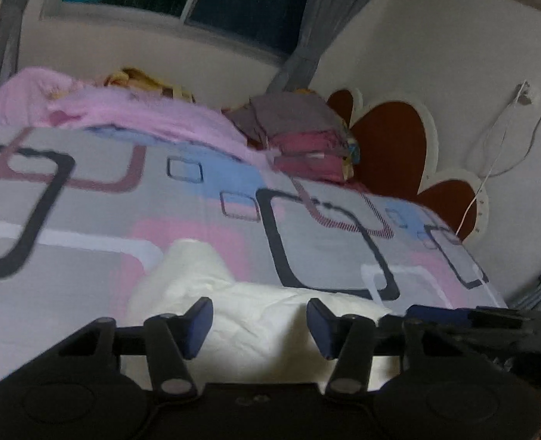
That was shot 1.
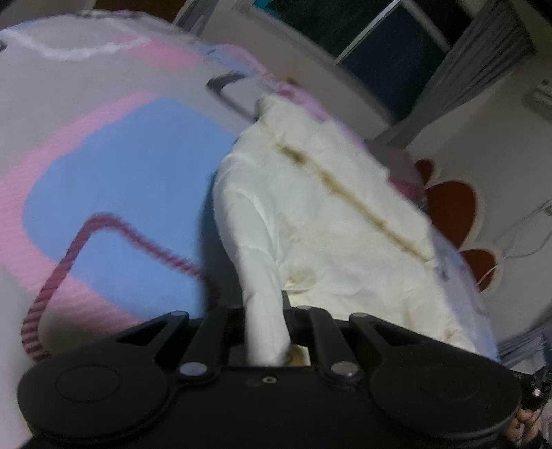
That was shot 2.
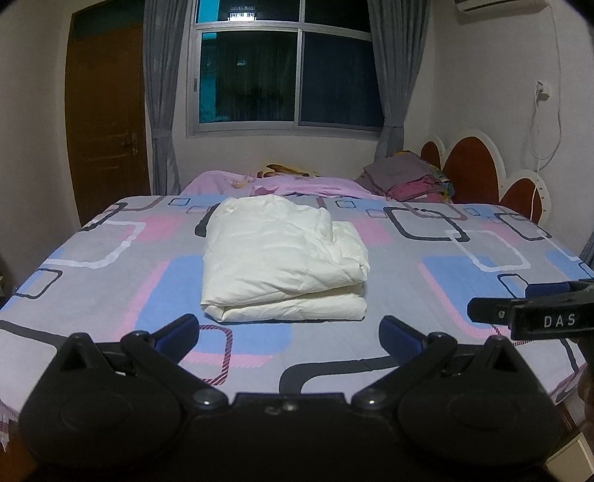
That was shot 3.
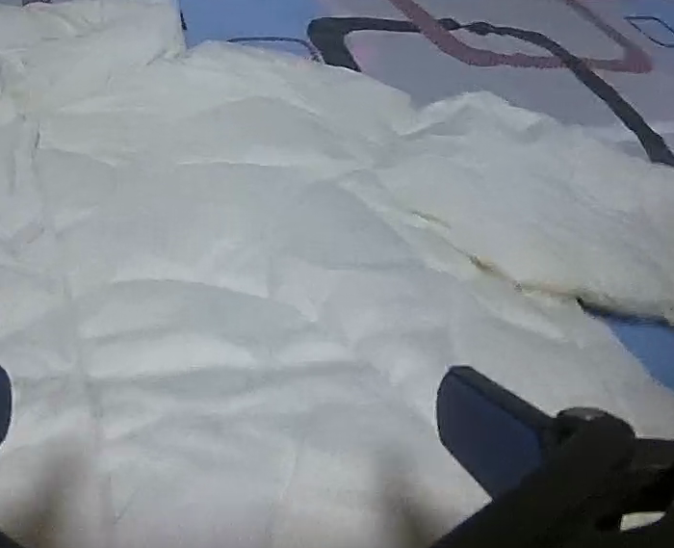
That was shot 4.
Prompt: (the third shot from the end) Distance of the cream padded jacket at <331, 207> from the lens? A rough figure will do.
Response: The cream padded jacket at <331, 207> is at a depth of 311 mm.

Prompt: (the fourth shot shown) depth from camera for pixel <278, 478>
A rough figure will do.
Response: The distance from the camera to pixel <278, 478> is 214 mm.

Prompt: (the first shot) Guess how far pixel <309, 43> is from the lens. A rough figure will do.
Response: Relative to the camera, pixel <309, 43> sits at a depth of 1593 mm.

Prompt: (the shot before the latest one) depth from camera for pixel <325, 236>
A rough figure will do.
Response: From where the picture was taken, pixel <325, 236> is about 476 mm away.

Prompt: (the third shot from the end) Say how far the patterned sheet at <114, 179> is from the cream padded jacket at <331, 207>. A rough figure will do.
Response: The patterned sheet at <114, 179> and the cream padded jacket at <331, 207> sit about 243 mm from each other.

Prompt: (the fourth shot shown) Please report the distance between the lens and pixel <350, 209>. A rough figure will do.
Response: The distance between the lens and pixel <350, 209> is 344 mm.

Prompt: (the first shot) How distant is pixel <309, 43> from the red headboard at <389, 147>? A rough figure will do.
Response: As the crow flies, the red headboard at <389, 147> to pixel <309, 43> is 850 mm.

